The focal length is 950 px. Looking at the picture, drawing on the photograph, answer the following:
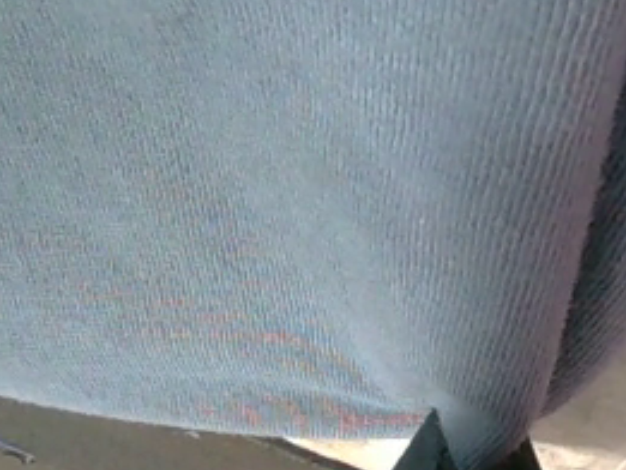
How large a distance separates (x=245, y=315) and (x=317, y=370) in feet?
0.046

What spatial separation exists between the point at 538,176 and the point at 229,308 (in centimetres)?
5.8

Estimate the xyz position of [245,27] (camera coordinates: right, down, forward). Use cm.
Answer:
(-0.6, -1.9, 9.1)

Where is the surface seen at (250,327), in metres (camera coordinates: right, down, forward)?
(-0.008, 0.013, 0.132)

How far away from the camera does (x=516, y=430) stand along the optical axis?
4.42 inches

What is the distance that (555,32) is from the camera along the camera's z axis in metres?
0.072

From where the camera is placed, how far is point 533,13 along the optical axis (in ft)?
0.235

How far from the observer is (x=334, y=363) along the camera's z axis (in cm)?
13.3

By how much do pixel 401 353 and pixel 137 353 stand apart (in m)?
0.048

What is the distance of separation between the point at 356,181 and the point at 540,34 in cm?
2.9

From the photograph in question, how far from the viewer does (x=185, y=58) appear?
98 mm

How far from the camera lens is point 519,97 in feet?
0.255

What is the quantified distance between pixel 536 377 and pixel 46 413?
0.490ft

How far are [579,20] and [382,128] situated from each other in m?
0.023

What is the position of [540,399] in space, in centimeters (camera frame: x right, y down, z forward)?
(2.7, 2.0, 10.9)

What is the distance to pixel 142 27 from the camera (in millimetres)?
98

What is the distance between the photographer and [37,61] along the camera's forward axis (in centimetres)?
10.8

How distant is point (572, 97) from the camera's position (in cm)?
7.6
